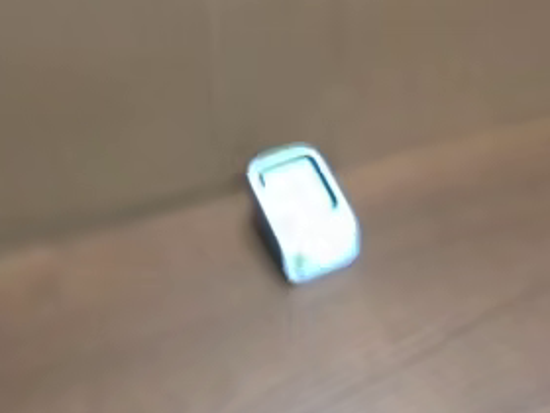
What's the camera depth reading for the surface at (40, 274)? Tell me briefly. About 73.9 centimetres.
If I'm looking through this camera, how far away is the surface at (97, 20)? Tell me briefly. Depth: 60.9 centimetres.
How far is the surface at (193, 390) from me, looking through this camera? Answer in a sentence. The camera is 63.6 centimetres from the surface at (193, 390).
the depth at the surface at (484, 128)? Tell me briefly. Estimated at 89.3 centimetres.
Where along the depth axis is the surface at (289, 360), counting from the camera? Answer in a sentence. The camera is 65.6 centimetres from the surface at (289, 360).
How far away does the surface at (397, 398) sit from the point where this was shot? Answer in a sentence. It's 62.7 centimetres away.
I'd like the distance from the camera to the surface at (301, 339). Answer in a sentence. I'd say 67.4 centimetres.
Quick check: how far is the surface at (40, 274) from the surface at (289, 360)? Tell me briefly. ~30.7 centimetres
